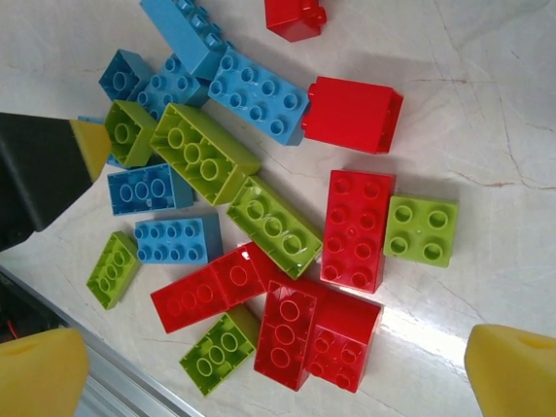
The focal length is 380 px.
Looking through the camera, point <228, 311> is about 25 cm away.
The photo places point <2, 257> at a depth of 41 cm.
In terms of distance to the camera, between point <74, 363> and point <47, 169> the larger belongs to point <47, 169>.
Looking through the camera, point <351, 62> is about 21 cm away.
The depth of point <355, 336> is 21 cm.
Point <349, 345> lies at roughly 22 cm from the camera.
